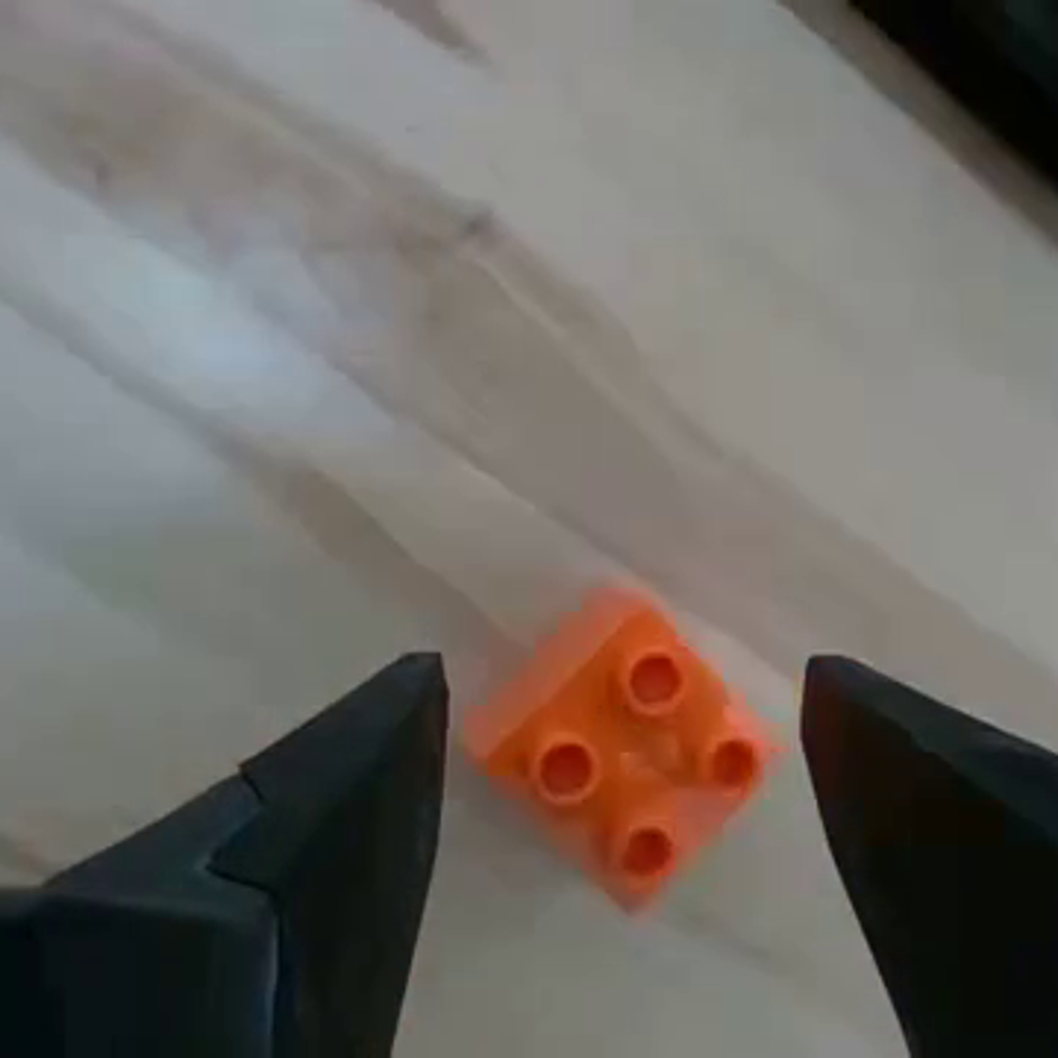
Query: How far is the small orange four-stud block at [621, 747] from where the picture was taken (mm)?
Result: 128
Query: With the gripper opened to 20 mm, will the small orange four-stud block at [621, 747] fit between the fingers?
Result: Nope.
